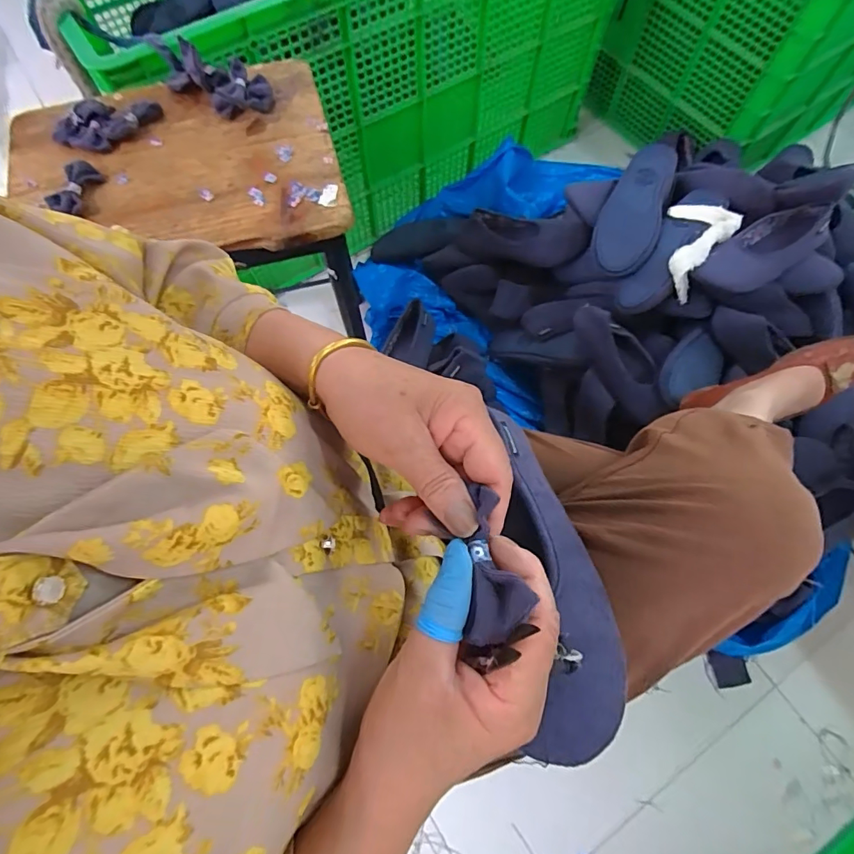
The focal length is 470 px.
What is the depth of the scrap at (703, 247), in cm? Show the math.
Edges: (742, 215), (678, 303)
True size parallel to the image plane ≈ 18.0 cm
Size in pixels = √((742 − 678)² + (303 − 215)²) = 109 px
Depth = focal length × true size ÷ size in pixels = 470 × 18.0 ÷ 109 = 77.6 cm
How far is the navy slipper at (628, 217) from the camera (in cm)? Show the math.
Edges: (656, 143), (612, 275)
True size parallel to the image plane ≈ 24.6 cm
Size in pixels = √((656 − 612)² + (275 − 143)²) = 139 px
Depth = focal length × true size ÷ size in pixels = 470 × 24.6 ÷ 139 = 83.2 cm
